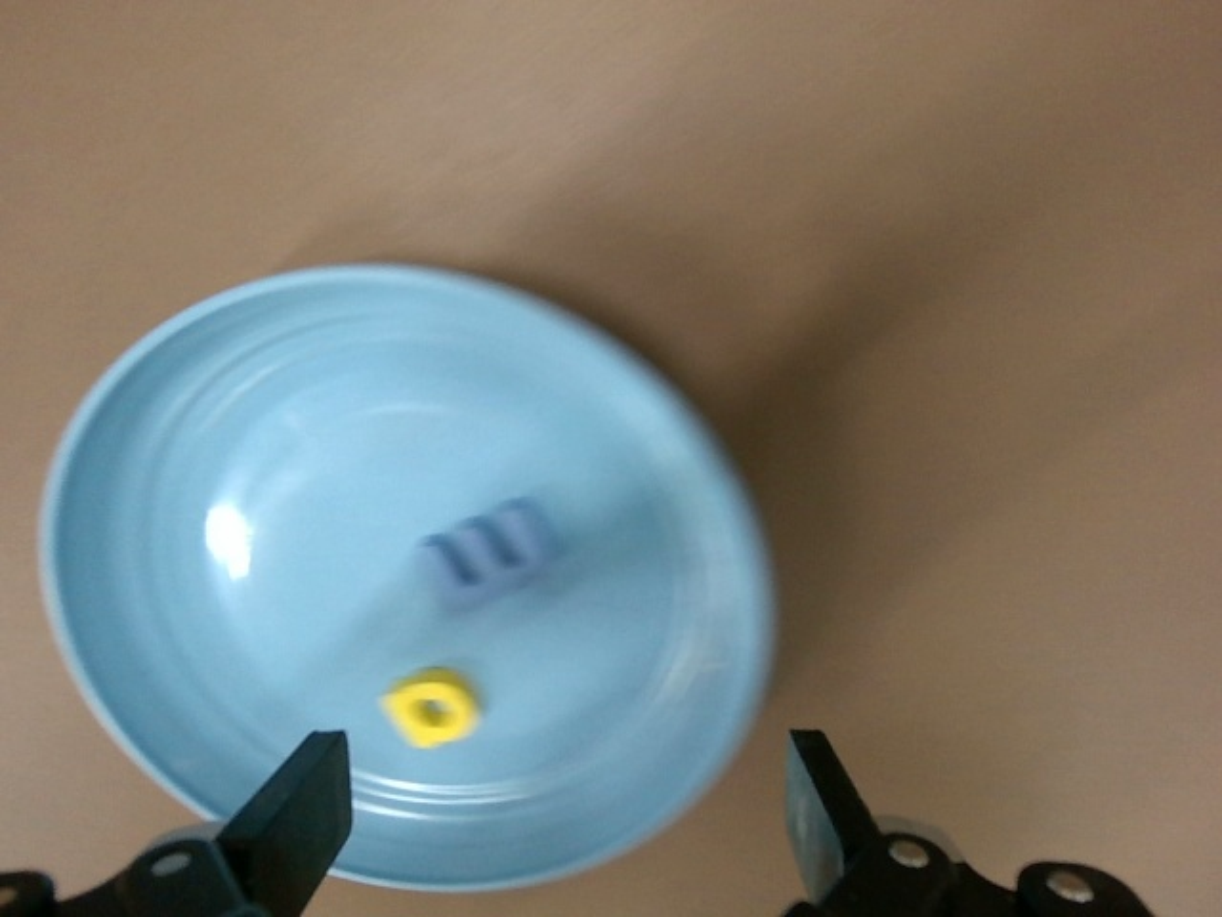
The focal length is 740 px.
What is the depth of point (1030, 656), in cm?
22.8
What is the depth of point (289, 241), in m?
0.190
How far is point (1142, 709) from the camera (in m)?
0.234
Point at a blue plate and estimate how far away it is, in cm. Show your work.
Pixel: (287, 421)
Endpoints: (73, 420), (745, 732)
Span in pixels = sqrt((745 - 73)**2 + (732 - 420)**2) = 741 px
Physical span ~ 19.7 cm
Distance = focal length * physical span / span in pixels = 740 * 19.7 / 741 = 19.7 cm
